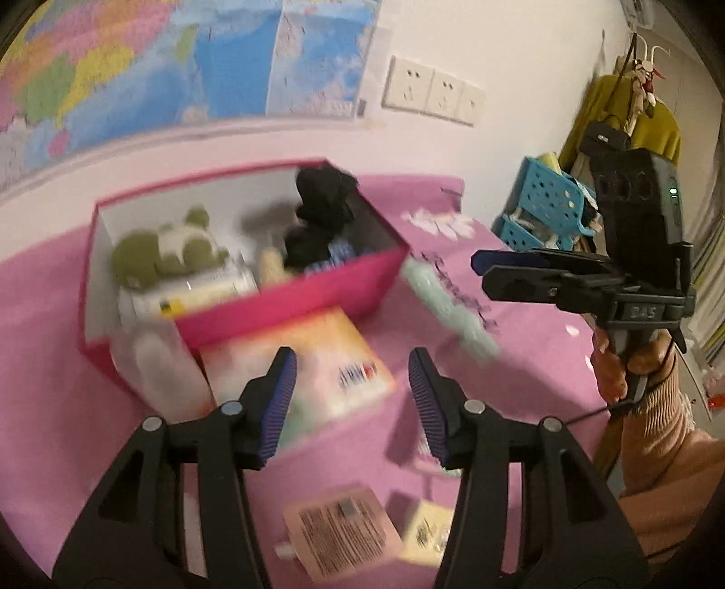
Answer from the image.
Prompt: Where along the depth axis is the surface at [279, 189], counting from the camera (centimetres)?
Response: 32.1 cm.

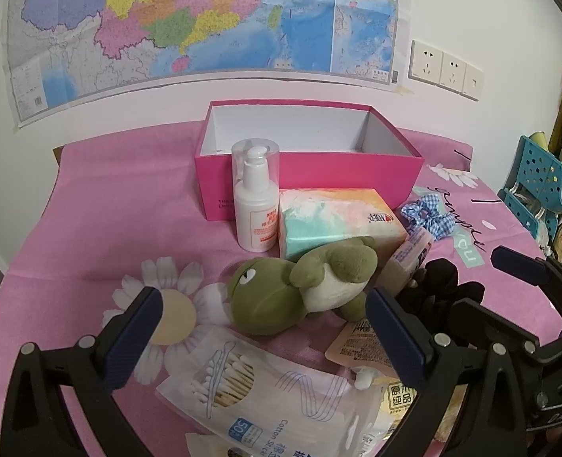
Prompt: Where along the depth axis is the surface at [193, 96], counting from the camera (centimetres)?
Response: 38.2 cm.

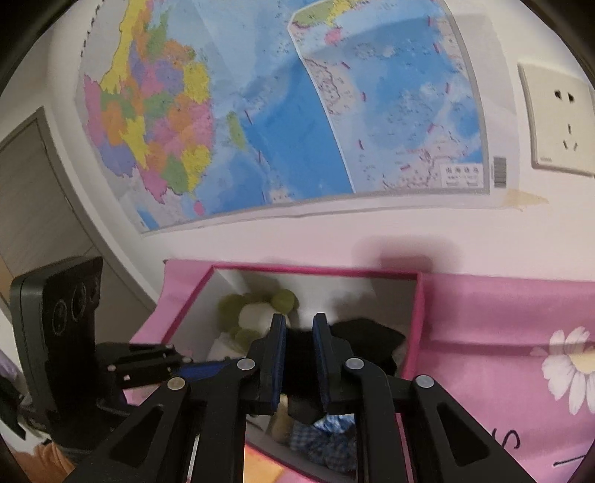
Prompt: Where along the depth axis is the surface at [407, 140], counting from the camera (centimetres)?
Response: 15.2 cm.

